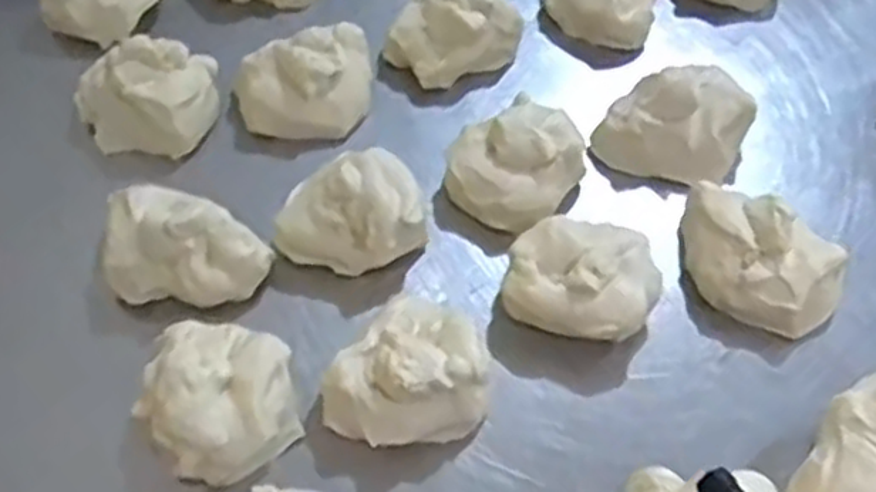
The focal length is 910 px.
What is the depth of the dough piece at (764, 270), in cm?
65.0
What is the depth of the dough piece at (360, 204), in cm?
66.7
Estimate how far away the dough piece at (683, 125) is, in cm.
71.9
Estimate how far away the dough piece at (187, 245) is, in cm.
64.6
